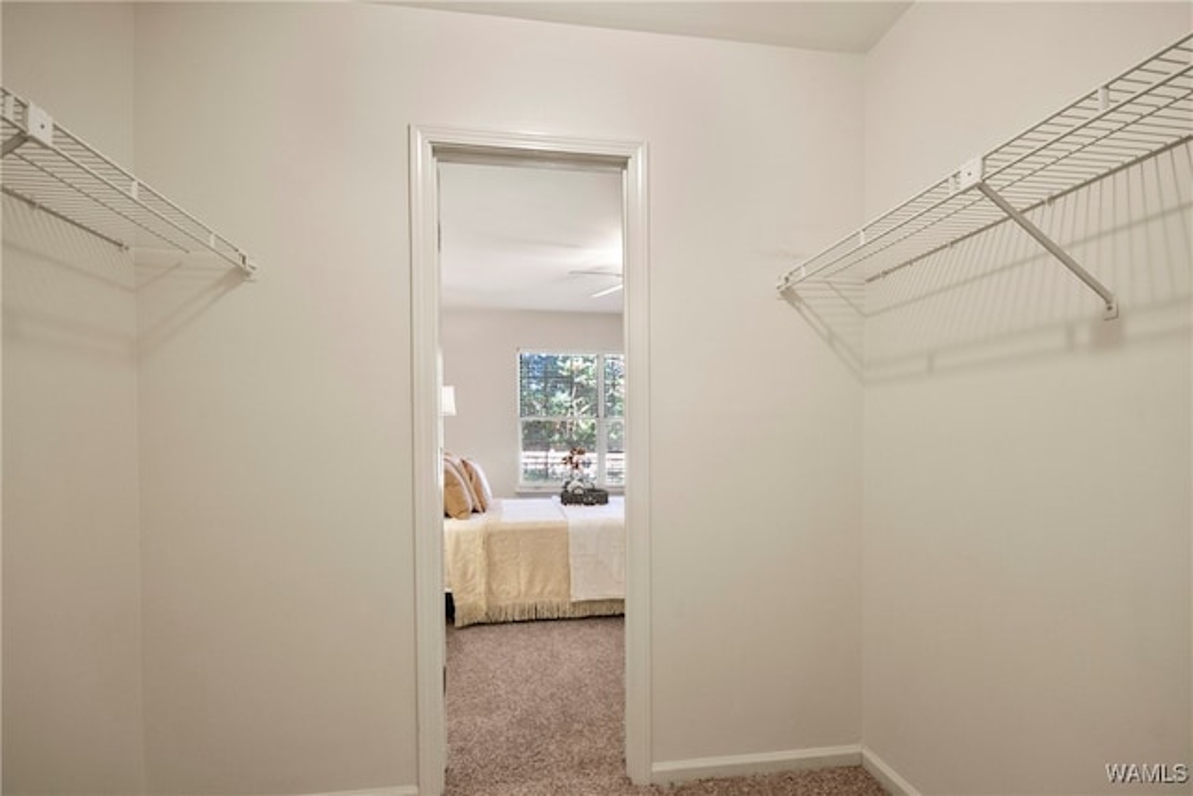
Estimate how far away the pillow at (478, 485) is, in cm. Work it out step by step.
Opposite edges: (467, 459), (487, 511)
Actual span ≈ 40.9 cm
Span in pixels = √((487 − 467)² + (511 − 459)²) = 56 px
Focal length ≈ 570 px
Distance = focal length × actual span ÷ span in pixels = 570 × 40.9 ÷ 56 = 416.3 cm
